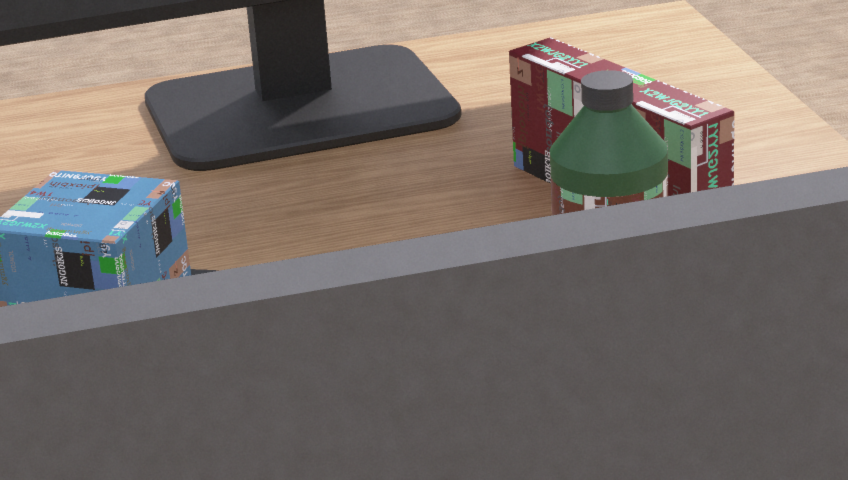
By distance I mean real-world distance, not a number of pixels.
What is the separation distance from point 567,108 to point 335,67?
0.299 metres

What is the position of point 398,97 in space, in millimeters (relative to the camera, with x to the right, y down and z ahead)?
(-19, -108, 1488)

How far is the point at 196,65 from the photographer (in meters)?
4.023

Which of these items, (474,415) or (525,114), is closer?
(474,415)

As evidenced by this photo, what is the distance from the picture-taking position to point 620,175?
1122 mm

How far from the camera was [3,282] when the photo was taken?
2.905 ft

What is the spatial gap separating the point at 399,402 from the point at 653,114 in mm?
744

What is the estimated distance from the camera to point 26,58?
4122 mm

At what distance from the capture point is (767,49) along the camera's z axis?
12.812 ft

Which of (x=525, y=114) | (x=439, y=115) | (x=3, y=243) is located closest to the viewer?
(x=3, y=243)

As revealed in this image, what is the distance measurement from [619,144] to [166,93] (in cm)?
51.1

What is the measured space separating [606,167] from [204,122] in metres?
0.440

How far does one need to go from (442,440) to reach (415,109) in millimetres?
951

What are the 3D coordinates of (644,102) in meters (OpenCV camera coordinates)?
(0.141, -0.088, 1.247)

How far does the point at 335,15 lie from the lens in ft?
13.921

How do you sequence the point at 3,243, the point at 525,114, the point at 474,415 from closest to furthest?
the point at 474,415 → the point at 3,243 → the point at 525,114

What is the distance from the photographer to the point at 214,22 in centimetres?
425.1

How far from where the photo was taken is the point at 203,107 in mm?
1494

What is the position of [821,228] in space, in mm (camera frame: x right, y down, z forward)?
(107, -3, 526)

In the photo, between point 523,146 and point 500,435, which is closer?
point 500,435

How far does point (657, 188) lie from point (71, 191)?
14.91 inches

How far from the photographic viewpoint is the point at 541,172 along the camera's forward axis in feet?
4.454

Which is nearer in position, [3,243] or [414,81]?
[3,243]
